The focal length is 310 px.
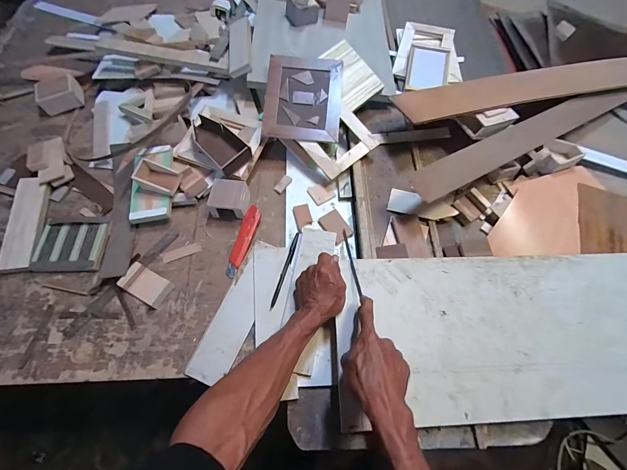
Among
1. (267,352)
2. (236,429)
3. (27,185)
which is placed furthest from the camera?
(27,185)

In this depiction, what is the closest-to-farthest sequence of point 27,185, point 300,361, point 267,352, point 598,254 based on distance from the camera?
point 267,352 → point 300,361 → point 598,254 → point 27,185

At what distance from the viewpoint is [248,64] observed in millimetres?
689

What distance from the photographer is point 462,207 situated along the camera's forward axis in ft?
2.025

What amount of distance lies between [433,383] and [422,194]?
1.008 ft

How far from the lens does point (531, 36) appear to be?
793 mm

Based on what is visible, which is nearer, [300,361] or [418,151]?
[300,361]

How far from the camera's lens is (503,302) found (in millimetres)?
530

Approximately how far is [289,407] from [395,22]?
1.017 meters

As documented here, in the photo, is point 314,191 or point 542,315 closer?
point 542,315

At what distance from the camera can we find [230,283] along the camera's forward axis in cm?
57.3

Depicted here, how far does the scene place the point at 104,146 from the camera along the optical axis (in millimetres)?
720

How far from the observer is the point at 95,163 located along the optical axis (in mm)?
694

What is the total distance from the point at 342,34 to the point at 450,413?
86.5 cm

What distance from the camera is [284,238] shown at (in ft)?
2.028

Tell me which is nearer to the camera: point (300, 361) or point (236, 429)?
point (236, 429)

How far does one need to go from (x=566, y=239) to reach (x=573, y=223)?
44 millimetres

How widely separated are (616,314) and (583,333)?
80mm

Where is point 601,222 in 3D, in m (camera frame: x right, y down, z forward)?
(0.571, -0.025, 0.610)

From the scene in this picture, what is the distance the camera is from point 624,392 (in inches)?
18.43

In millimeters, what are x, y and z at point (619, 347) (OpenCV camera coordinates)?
(499, 184, 502)

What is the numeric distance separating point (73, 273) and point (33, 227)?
13.7cm

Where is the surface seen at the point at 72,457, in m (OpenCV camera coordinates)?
(-0.835, 0.772, 1.069)
